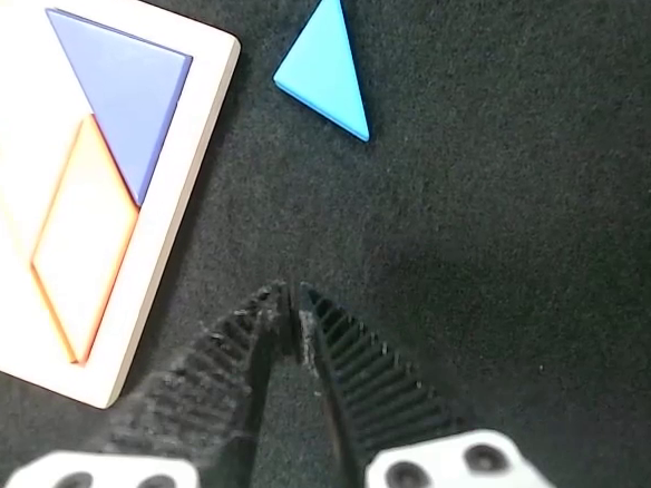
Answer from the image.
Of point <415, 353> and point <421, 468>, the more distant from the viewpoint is point <415, 353>.
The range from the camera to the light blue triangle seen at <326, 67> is 150 millimetres.
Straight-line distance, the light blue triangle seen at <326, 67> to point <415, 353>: 93 millimetres.
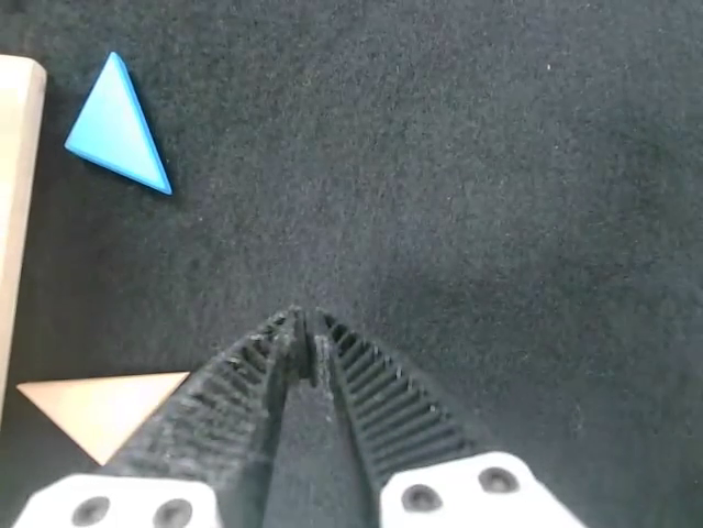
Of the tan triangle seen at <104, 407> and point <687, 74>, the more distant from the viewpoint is point <687, 74>.
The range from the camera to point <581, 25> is 174 millimetres.
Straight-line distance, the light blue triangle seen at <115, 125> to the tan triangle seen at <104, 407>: 85 millimetres.
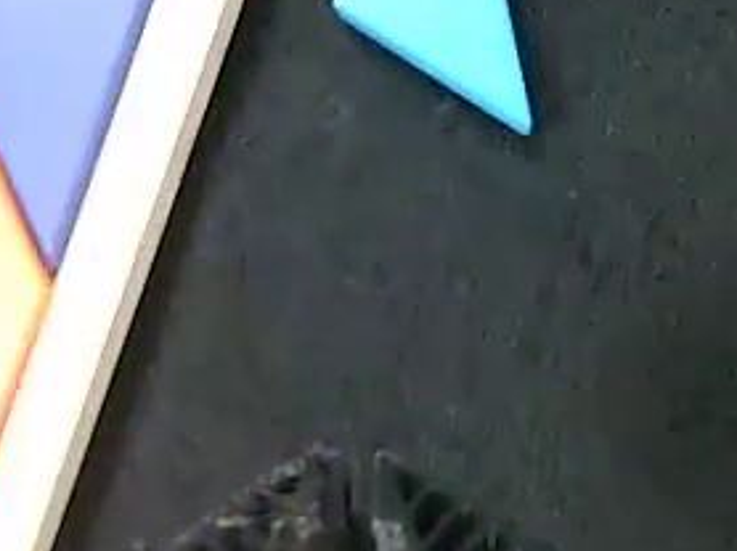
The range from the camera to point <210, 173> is 185 millimetres.
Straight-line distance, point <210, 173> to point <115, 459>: 46 millimetres.
